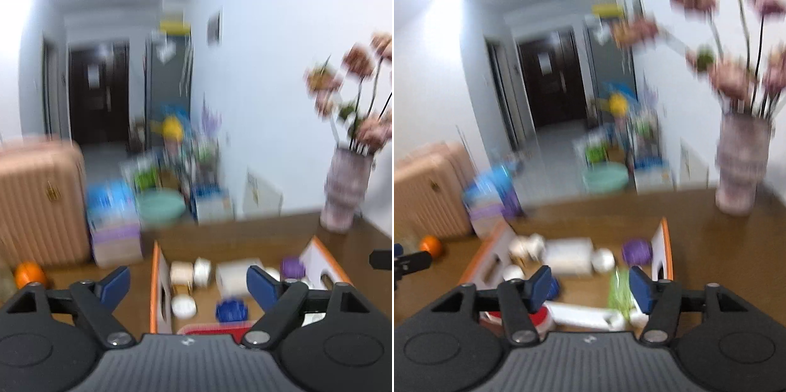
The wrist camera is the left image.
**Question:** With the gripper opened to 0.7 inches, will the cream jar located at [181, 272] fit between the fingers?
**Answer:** No

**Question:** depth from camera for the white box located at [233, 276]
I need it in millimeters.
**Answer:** 399 millimeters

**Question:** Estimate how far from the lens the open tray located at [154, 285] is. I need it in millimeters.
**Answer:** 334 millimeters

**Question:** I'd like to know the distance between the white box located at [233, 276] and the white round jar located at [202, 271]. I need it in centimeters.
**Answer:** 5.5 centimeters

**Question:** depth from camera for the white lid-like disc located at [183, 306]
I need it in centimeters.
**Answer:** 37.2 centimeters

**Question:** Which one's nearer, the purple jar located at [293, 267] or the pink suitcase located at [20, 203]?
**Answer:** The pink suitcase

